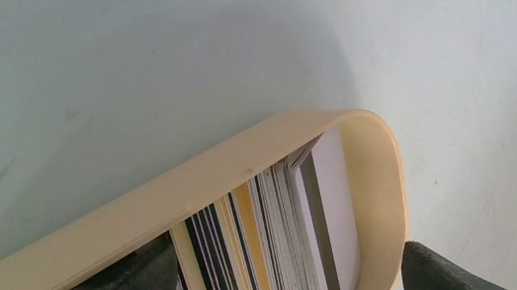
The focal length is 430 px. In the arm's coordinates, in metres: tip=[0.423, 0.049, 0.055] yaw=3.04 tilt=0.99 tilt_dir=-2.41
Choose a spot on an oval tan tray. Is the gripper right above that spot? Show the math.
Oval tan tray: pixel (39, 272)
Going straight down, the gripper lands at: (255, 240)
Gap right in the image ≈ -0.073 m
Gap up in the image ≈ 0.009 m (measured parallel to the ground, though from here the point appears below the landing spot)
Image right, in the arm's axes = (cos(yaw), sin(yaw)) = (cos(3.04), sin(3.04)) = (-0.995, 0.101)
Image up, in the arm's axes = (-sin(yaw), cos(yaw)) = (-0.101, -0.995)
Move = gap right * image right + gap up * image up = -0.073 * (-0.995, 0.101) + 0.009 * (-0.101, -0.995) = (0.072, -0.016) m
Target = tip + move = (0.423, 0.049) + (0.072, -0.016) = (0.495, 0.033) m
Distance to move = sqrt(0.072^2 + (-0.016)^2) = 0.074 m
Lined up (within 0.02 m)? 0.074 >= 0.02, so no
